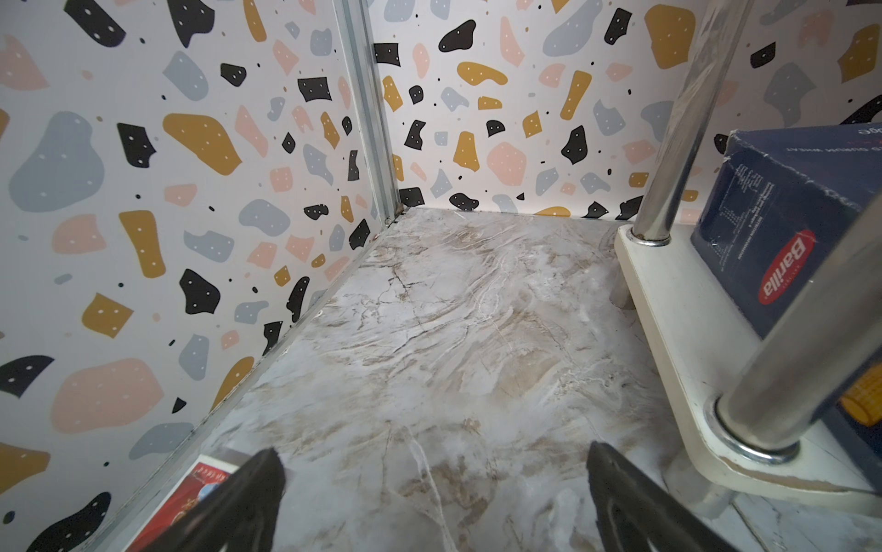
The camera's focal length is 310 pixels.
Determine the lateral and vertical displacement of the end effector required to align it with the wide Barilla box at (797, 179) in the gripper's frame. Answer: right 17.4 centimeters and up 6.4 centimeters
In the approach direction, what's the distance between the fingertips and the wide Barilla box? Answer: 9.2 centimeters
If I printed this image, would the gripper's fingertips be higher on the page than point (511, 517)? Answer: yes
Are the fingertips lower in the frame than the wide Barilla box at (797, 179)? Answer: yes
